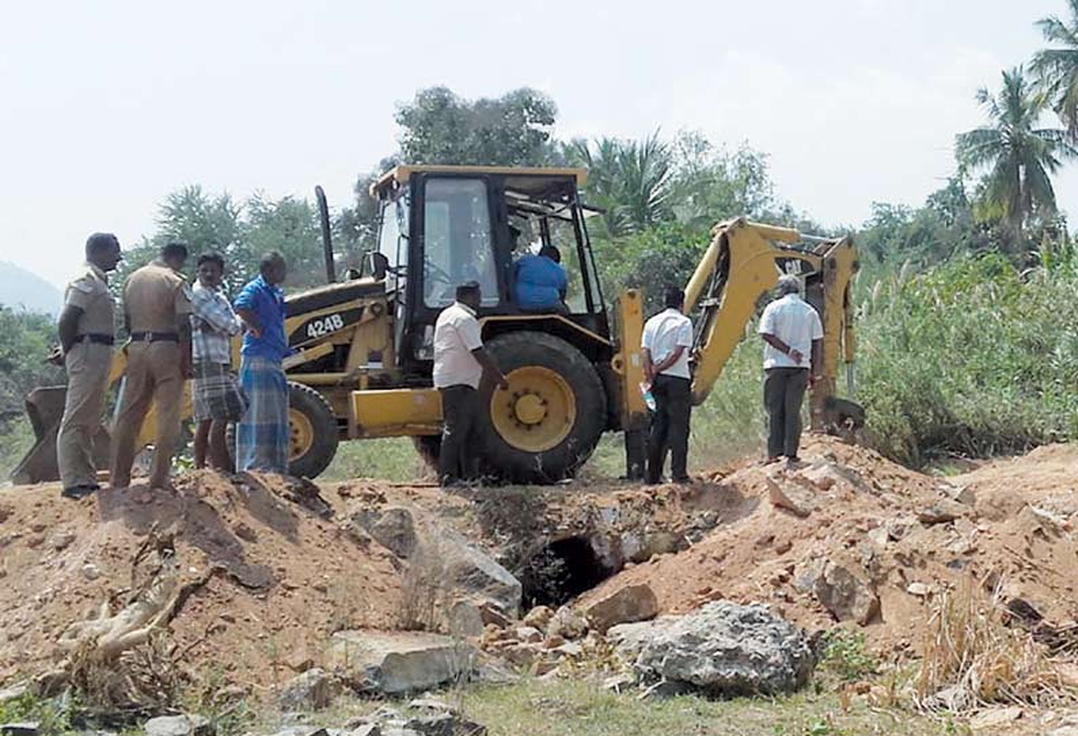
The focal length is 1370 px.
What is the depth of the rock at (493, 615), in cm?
770.3
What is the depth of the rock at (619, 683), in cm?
649.2
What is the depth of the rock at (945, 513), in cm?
789.1
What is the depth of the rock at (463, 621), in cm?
739.5
